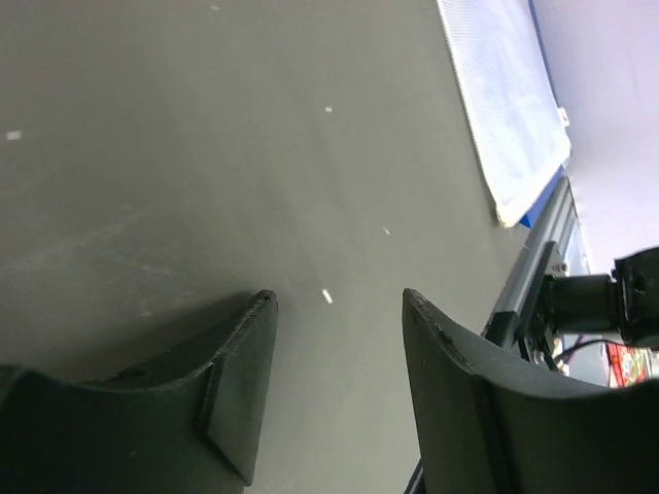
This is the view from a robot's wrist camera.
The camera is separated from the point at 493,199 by 365 mm.
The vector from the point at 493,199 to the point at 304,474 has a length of 292 mm.
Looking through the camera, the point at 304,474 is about 159 mm away.
